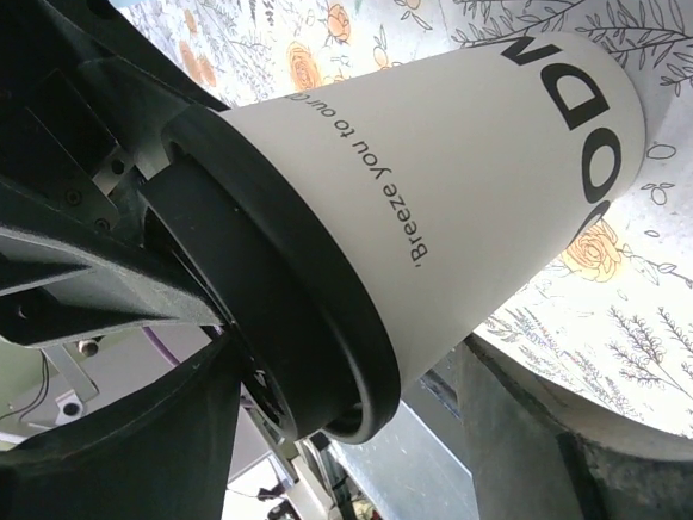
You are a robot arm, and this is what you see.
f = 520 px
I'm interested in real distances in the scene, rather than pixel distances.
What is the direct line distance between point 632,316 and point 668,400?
3.6 centimetres.

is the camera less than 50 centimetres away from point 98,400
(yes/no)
No.

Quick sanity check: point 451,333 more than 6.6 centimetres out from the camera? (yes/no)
Yes.

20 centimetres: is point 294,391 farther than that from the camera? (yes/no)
No.

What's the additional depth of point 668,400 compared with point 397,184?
8.4 centimetres.

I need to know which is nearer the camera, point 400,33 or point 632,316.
Point 632,316.

